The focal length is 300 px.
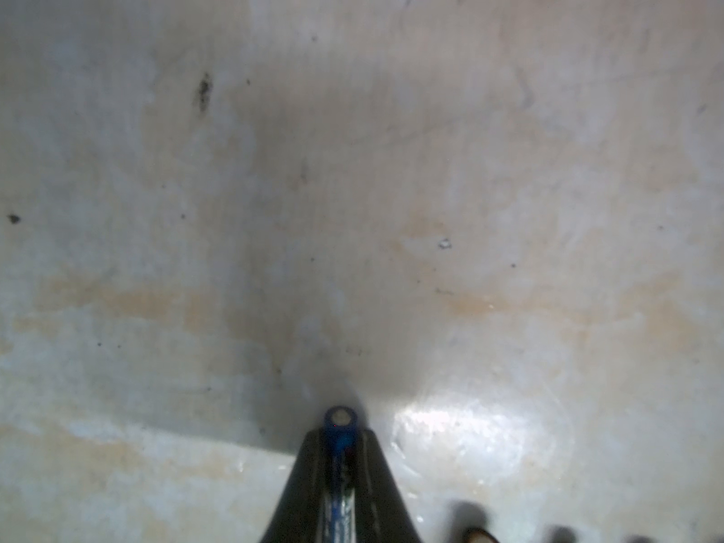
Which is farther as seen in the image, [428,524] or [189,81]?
[428,524]

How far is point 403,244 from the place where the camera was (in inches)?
3.27

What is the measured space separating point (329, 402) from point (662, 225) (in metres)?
0.102

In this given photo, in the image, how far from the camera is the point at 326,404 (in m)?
0.092

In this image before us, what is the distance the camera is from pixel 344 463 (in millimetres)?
86

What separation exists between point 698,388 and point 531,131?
0.089 m

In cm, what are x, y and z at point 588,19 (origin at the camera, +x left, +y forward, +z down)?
(-5.3, 7.4, -5.5)

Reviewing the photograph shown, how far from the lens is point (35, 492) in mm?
96

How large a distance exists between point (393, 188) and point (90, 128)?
79 millimetres

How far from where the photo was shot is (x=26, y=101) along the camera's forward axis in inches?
2.86

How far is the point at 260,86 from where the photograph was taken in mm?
74

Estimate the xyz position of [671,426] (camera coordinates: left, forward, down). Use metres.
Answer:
(-0.095, 0.097, 0.044)

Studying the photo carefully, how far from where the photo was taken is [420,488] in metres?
0.100

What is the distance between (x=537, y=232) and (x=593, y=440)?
0.216 ft

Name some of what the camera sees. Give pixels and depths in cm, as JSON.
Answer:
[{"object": "blue battery", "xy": [340, 418], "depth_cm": 9.2}]

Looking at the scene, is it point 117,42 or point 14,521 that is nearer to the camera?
point 117,42

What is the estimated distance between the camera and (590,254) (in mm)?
85
